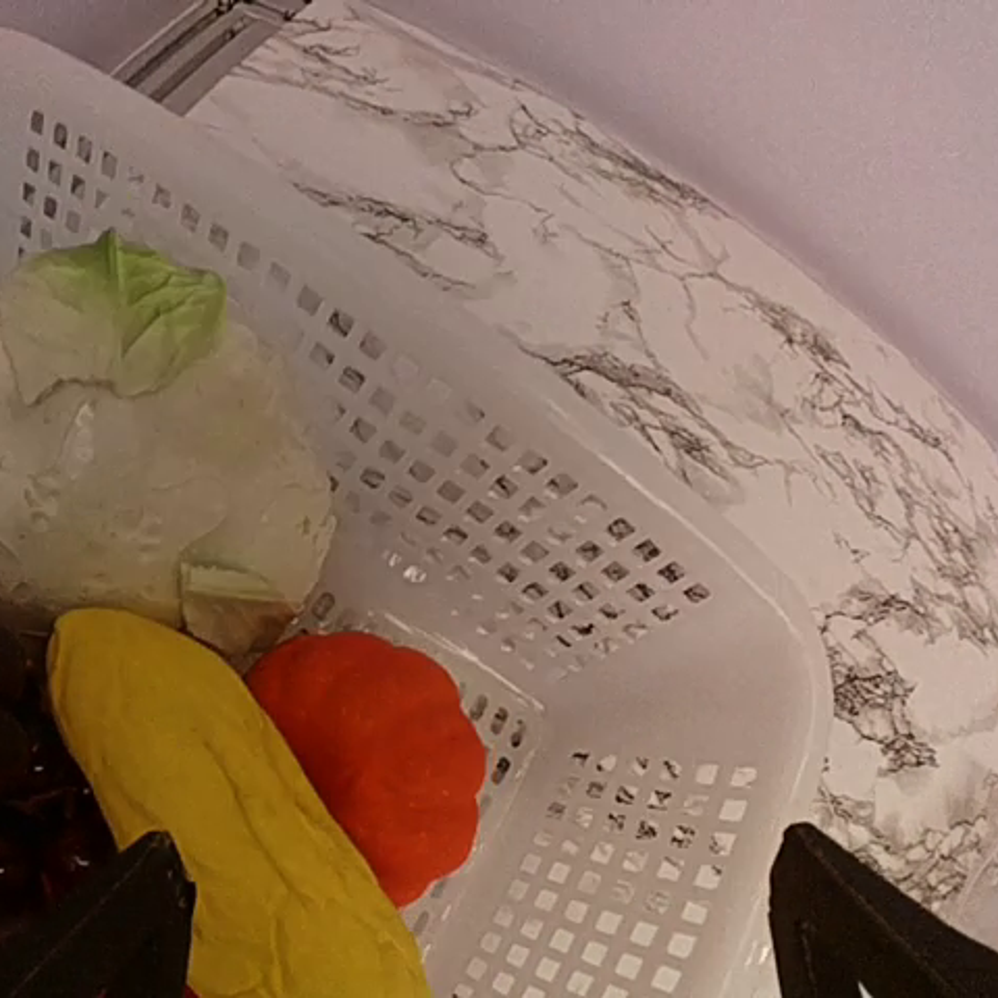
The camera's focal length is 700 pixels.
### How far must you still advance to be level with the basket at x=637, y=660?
Around 12.1 centimeters

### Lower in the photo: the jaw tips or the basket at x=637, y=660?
The jaw tips

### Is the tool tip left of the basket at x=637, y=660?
Yes

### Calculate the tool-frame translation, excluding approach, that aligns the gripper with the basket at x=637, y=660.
Right 5.3 centimeters, then down 5.0 centimeters

